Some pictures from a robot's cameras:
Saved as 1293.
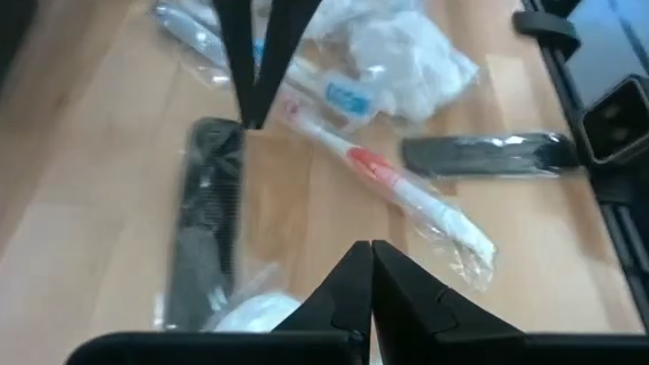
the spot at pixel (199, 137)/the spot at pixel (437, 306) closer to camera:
The spot at pixel (437, 306).
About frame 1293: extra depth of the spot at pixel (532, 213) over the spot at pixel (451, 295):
15.2 centimeters.
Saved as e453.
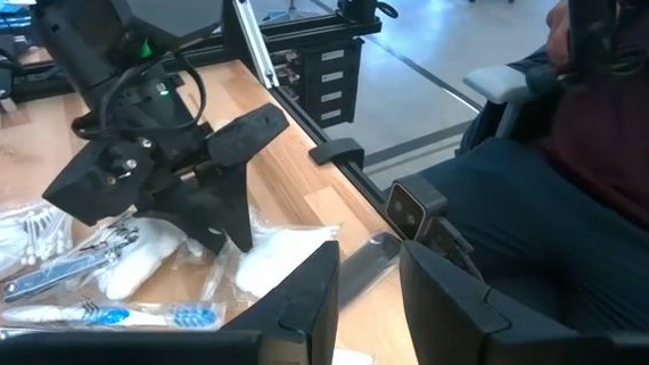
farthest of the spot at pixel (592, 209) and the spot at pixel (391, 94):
The spot at pixel (391, 94).
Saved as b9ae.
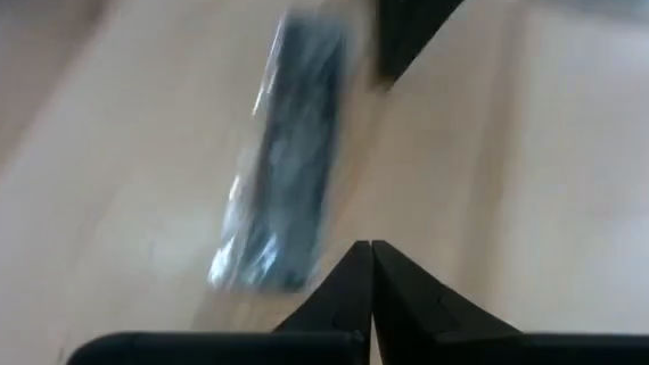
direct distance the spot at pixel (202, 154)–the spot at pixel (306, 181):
4.3 centimeters.
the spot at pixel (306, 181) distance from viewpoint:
14.9 centimeters.
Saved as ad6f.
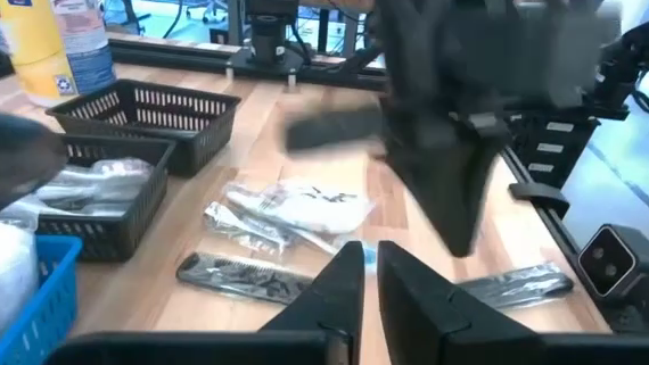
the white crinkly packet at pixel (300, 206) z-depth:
35.1 centimeters.
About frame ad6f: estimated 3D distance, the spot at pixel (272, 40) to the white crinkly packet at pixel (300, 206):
39.0 centimeters.
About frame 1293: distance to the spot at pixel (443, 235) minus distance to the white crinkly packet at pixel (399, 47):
-3.6 centimeters.
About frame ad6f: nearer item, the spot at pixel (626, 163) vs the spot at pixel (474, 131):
The spot at pixel (474, 131).
